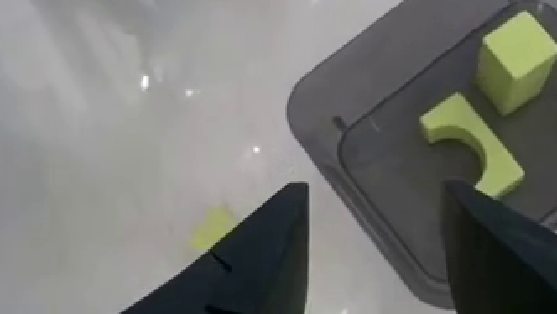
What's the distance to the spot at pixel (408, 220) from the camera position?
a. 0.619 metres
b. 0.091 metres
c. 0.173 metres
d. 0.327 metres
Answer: d. 0.327 metres
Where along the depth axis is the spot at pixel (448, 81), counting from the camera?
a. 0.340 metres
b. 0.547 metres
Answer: a. 0.340 metres
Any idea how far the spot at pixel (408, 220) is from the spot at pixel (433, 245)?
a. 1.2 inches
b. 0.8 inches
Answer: b. 0.8 inches
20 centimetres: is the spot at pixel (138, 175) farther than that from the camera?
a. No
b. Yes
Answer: b. Yes
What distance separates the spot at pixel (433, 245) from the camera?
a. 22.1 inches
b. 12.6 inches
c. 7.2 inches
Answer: b. 12.6 inches
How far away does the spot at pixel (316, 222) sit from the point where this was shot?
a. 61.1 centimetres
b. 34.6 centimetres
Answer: b. 34.6 centimetres
